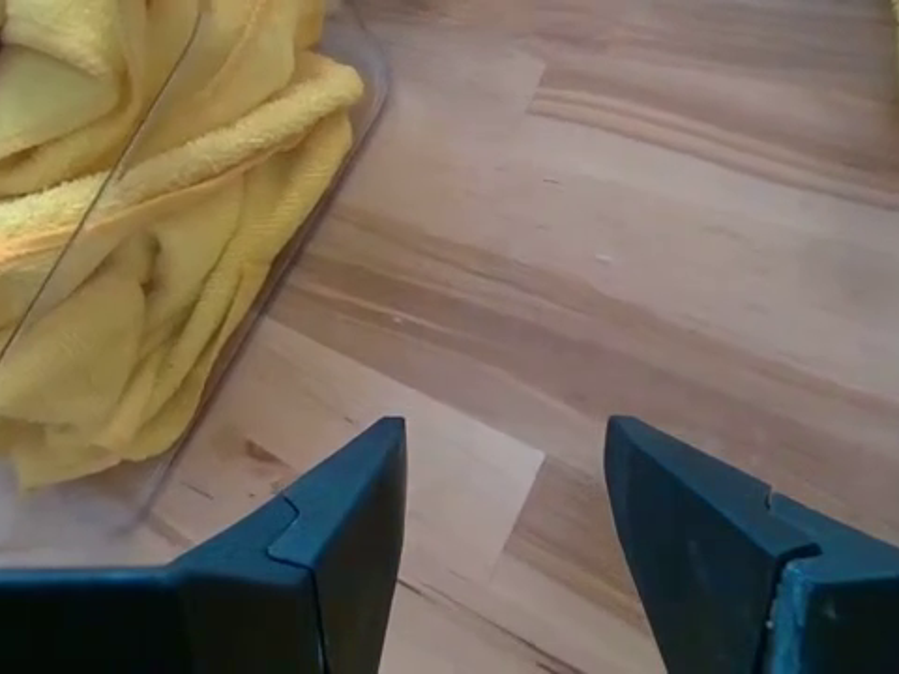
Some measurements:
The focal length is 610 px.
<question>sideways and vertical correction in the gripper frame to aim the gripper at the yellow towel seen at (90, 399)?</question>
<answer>The gripper should go 13.8 cm to the left and 3.8 cm down.</answer>
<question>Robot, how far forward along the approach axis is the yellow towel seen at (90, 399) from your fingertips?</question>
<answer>9.4 cm.</answer>
